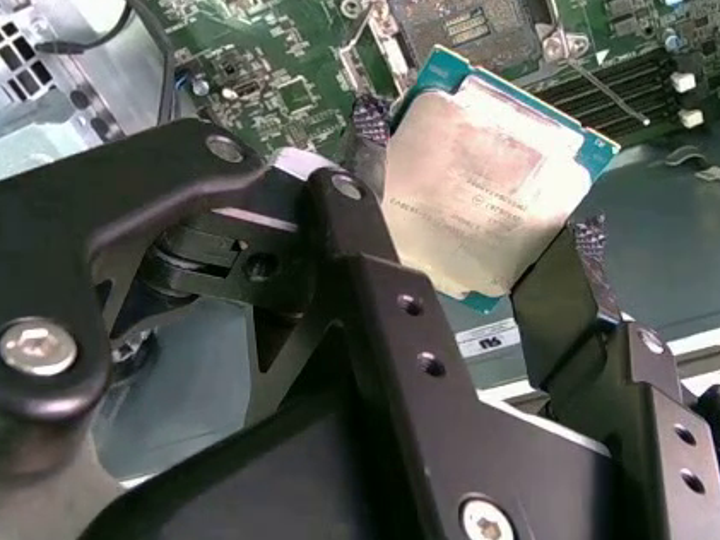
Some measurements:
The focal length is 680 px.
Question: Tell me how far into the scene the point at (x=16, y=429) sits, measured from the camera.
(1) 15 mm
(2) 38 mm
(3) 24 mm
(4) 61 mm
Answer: 4

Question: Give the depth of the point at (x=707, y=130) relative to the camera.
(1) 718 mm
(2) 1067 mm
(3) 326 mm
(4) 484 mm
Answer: 3

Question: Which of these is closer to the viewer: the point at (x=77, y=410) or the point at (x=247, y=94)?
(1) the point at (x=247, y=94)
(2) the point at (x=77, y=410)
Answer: 2

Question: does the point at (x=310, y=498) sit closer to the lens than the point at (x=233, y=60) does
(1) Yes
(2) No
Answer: 1

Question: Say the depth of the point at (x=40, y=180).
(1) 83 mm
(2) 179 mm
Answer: 1

